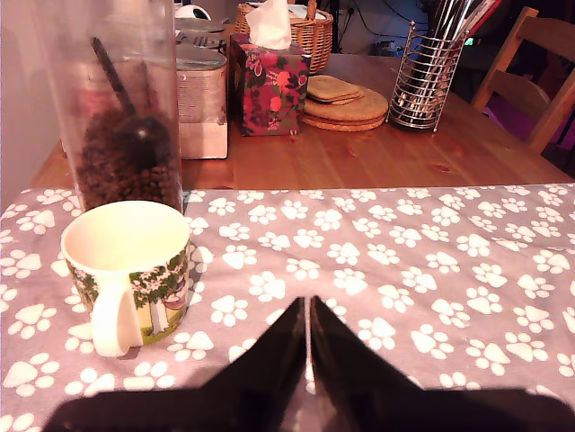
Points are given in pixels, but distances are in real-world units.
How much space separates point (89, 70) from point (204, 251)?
0.583 feet

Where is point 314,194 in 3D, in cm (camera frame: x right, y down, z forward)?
(3.0, -3.1, 49.5)

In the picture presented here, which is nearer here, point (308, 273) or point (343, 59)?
point (308, 273)

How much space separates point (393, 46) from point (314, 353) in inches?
151.02

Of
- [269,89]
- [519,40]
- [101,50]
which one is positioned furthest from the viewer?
[519,40]

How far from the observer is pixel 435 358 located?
31.7cm

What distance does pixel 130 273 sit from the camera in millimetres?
251

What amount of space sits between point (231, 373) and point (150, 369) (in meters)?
0.23

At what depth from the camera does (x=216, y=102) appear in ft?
1.71

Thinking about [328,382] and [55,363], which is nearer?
[328,382]

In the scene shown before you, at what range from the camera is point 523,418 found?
5.4 centimetres

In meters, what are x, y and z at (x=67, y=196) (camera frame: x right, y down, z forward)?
(-0.239, -0.025, 0.438)

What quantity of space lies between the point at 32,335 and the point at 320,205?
302 millimetres

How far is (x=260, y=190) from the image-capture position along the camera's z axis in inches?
19.42

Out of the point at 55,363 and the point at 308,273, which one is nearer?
the point at 55,363

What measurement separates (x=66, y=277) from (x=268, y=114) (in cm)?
37.2

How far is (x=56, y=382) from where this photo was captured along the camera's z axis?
0.27m

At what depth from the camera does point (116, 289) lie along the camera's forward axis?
0.828ft

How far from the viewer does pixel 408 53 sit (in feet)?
2.18

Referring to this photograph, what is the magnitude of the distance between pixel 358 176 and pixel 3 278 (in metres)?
0.41

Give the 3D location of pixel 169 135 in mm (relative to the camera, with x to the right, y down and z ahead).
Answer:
(-109, -76, 366)

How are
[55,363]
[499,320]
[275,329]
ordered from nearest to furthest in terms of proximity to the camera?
[275,329] < [55,363] < [499,320]

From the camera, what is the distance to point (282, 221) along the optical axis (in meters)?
0.44
